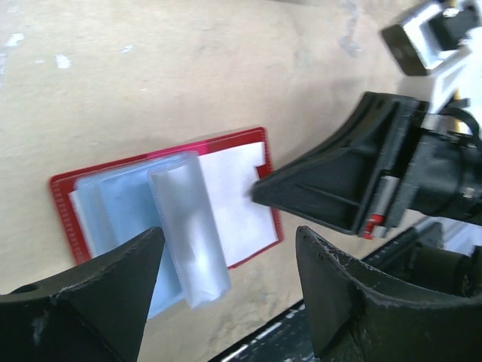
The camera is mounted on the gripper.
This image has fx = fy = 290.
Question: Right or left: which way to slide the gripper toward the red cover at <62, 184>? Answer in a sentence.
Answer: With the gripper as reference, the red cover at <62, 184> sits to the left.

